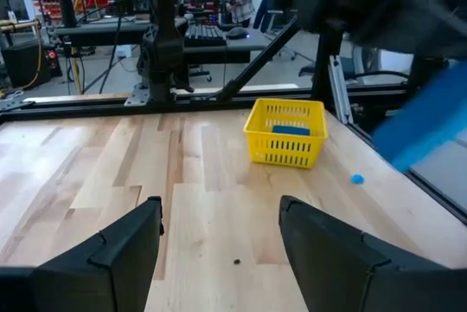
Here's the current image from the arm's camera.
Prompt: Which lateral side of the yellow basket at [289, 150], as seen in the photo, are the fingertips on? Format: JSON
Response: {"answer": "left"}

Prompt: The gripper stays where it is. In which sideways direction in the picture should the small blue crumb at [358, 178] be moved to line up with it? Format: JSON
Response: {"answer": "left"}

Prompt: Picture the gripper moving 53 cm forward the way it points: would its fingertips end up past the small blue crumb at [358, 178]? Format: JSON
Response: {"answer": true}

